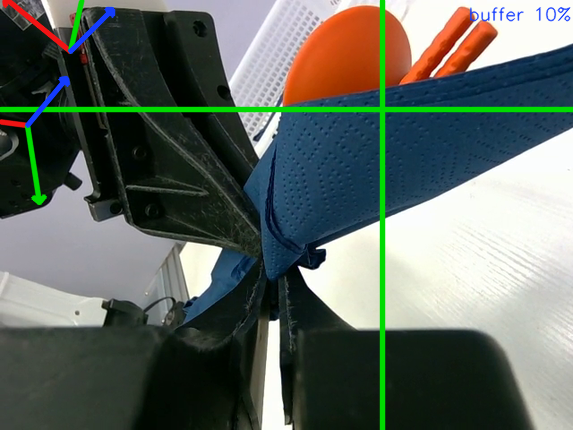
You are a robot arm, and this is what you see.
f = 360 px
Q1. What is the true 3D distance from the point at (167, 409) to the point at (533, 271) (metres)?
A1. 0.272

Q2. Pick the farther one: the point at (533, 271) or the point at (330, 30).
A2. point at (533, 271)

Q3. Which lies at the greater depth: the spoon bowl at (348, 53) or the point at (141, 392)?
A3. spoon bowl at (348, 53)

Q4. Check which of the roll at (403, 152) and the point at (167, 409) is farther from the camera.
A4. roll at (403, 152)

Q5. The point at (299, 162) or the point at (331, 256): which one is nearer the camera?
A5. point at (299, 162)

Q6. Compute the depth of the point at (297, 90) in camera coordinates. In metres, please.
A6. 0.094

